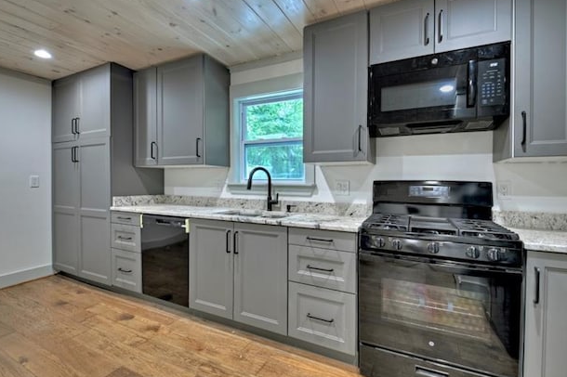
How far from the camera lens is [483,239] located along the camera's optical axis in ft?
4.83

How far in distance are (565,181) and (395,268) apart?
4.15ft

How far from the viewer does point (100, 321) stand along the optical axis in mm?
2428

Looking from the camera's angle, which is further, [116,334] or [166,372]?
[116,334]

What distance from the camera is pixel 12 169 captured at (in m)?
3.20

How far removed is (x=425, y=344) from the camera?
160 centimetres

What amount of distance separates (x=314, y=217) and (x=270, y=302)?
2.35ft

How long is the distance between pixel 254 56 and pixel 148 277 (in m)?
2.36

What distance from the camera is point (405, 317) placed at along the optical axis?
5.42 ft

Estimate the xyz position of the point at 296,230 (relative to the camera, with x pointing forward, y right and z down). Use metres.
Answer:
(2.01, 0.10, 0.30)

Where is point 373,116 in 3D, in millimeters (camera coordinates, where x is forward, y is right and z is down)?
(1990, 622, -499)

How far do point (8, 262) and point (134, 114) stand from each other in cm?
215

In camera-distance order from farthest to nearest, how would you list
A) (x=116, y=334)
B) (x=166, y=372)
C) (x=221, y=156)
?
(x=221, y=156) → (x=116, y=334) → (x=166, y=372)

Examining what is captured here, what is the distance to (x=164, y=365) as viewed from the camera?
187cm

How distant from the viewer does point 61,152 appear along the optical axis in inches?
135

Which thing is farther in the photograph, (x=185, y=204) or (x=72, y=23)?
(x=185, y=204)

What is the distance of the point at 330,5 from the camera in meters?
1.99

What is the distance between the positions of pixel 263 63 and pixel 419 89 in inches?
62.8

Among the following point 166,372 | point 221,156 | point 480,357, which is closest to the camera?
point 480,357

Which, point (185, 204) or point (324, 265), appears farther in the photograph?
point (185, 204)

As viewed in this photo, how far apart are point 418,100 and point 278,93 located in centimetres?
138

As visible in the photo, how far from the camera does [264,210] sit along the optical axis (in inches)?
111

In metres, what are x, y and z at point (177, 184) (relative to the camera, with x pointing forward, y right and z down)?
(3.44, -1.27, -0.05)
